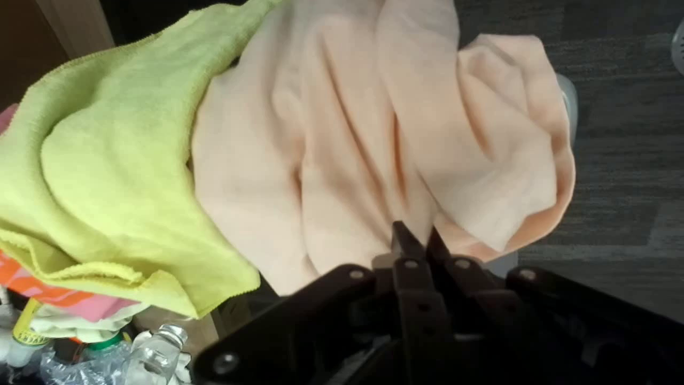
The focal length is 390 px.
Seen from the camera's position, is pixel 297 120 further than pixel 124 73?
No

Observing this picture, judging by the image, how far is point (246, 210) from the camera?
0.647 ft

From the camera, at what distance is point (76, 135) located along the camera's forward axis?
22.4 cm

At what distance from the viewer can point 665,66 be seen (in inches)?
46.26

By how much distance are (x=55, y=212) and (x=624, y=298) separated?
184.1 centimetres

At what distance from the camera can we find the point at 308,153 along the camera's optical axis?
18.0cm

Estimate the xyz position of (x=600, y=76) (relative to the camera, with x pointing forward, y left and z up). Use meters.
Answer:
(1.218, -0.800, 0.368)

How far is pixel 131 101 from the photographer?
220 mm

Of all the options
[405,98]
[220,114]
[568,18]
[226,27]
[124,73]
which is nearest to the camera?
[405,98]

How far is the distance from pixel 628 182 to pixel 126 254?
1537mm

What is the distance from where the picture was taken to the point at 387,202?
0.578 ft

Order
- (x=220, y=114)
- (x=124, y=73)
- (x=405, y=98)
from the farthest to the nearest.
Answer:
(x=124, y=73), (x=220, y=114), (x=405, y=98)

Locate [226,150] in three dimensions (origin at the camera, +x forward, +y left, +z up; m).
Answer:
(0.194, 0.058, 0.022)

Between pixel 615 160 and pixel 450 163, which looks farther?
pixel 615 160

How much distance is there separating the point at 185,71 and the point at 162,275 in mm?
131

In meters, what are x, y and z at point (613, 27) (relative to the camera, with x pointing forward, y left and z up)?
(1.155, -0.795, 0.494)

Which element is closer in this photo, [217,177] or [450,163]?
[450,163]

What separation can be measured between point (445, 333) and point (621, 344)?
4.7 centimetres

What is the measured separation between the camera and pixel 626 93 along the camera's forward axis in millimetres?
1224

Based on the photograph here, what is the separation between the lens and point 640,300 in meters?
1.51

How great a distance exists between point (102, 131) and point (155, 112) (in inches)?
1.48

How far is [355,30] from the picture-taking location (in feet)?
0.58
